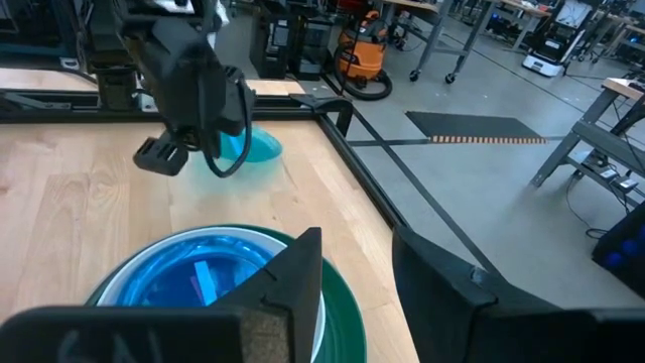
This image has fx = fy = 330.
What's the camera depth reading for the spot at pixel <131, 293>, in feet? Leave out the unit.
=> 1.0
What's the straight distance from the orange vacuum near <363, 54> over to the spot at pixel <432, 99>, in feet? Leave out the unit.
=> 3.0
Depth of the orange vacuum near <363, 54> from the viewer, in feet? Leave out the unit.
=> 10.4
How far does the camera sit from the spot at pixel <259, 16>, in feet? Leave out the unit.
=> 9.7
Roughly how far is the spot at pixel <259, 16> from the spot at pixel <479, 134> in the actual scene, in feet? Leave out the unit.
=> 7.6
How far into the scene is the spot at pixel <394, 325>, counting from the camera, in feet? Leave out the unit.
=> 1.2
Compared with the spot at pixel <432, 99>, is the spot at pixel <500, 96> closer to the camera? True or false?
=> False
